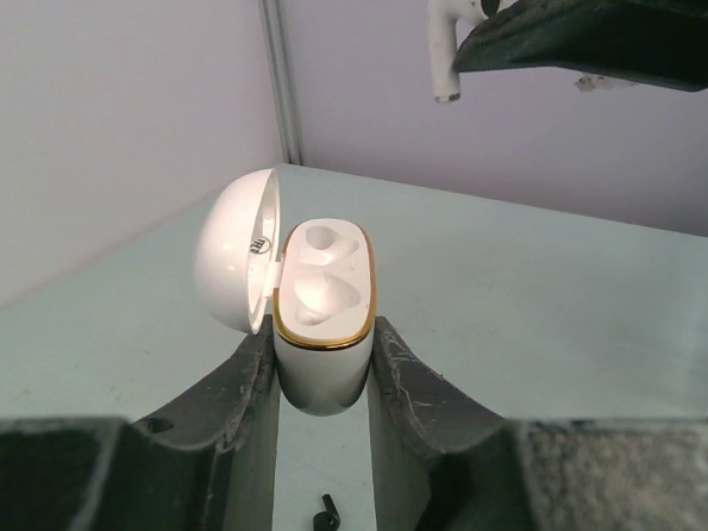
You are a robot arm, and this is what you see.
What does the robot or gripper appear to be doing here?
It seems to be holding an open, empty earbud case above a table, perhaps so an earbud can be put in it.
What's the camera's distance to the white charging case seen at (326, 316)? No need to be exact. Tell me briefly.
The white charging case seen at (326, 316) sits about 11 cm away.
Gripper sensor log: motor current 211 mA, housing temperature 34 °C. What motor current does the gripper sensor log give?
The log gives a motor current of 211 mA.
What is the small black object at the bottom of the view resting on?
The pale green surface
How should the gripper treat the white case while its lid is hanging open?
Hold it gently and avoid bumping the lid, since the hinge could snap.
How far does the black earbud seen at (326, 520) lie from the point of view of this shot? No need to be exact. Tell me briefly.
Looks like 34 cm.
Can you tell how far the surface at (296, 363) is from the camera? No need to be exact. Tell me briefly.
About 11 cm from the camera.
